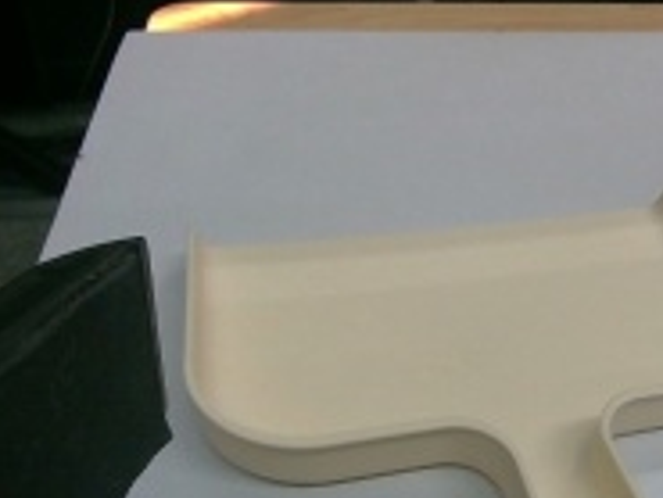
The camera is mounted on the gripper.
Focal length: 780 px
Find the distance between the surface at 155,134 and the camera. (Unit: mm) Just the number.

348

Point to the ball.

not in the image

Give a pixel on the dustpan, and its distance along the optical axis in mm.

478,331, 241 millimeters

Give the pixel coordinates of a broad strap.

broad strap not found

